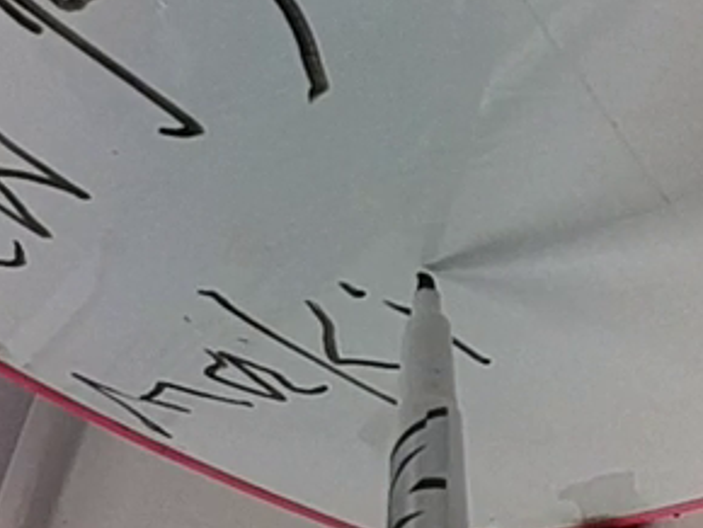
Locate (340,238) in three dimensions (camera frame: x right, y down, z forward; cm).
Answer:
(-0.2, -0.4, 14.8)

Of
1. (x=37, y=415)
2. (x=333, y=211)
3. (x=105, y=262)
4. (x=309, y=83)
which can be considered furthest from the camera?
(x=37, y=415)

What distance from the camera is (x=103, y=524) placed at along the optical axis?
54.8cm

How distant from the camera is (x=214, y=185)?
0.462ft

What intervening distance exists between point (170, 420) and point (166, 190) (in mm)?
105

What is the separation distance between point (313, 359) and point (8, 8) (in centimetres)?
10.3

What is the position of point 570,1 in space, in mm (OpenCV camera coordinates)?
(27, -33, 98)

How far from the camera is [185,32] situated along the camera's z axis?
113 millimetres

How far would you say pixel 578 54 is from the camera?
10.5cm

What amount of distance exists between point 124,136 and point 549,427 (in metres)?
0.12

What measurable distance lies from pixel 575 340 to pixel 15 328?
5.32 inches

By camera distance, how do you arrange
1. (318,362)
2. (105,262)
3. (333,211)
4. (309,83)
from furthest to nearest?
(318,362)
(105,262)
(333,211)
(309,83)

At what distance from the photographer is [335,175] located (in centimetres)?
13.4

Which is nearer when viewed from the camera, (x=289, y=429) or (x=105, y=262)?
(x=105, y=262)

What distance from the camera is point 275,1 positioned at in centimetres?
10.6

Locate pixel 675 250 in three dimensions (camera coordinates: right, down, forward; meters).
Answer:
(0.056, -0.001, 0.137)

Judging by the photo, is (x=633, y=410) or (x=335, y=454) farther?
(x=335, y=454)

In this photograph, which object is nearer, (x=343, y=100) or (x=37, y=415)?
(x=343, y=100)

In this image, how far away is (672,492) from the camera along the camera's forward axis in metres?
0.23

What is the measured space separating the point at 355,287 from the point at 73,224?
56mm

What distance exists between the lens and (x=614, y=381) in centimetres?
17.8

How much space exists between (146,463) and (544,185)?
45.4 cm

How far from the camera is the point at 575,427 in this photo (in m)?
0.20
